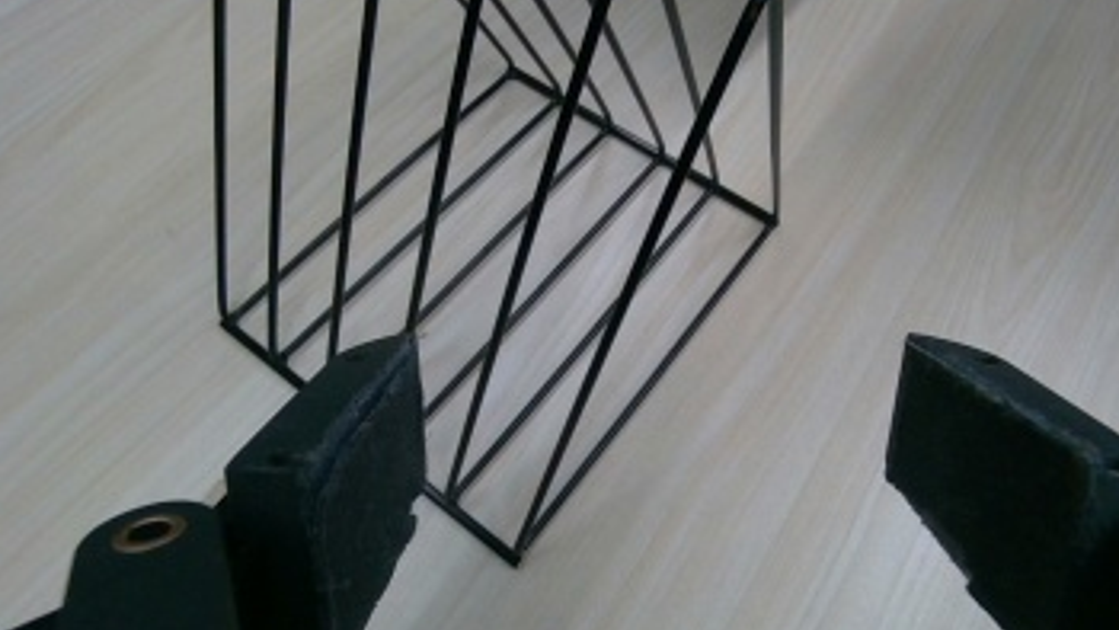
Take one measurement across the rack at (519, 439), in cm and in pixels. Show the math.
Actual size ≈ 24.0 cm
Opposite edges: (219, 259), (752, 259)
Size in the image = 752 - 219 = 533 px
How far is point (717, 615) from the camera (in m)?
0.248
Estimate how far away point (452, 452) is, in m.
0.271
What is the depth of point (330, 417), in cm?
7.4
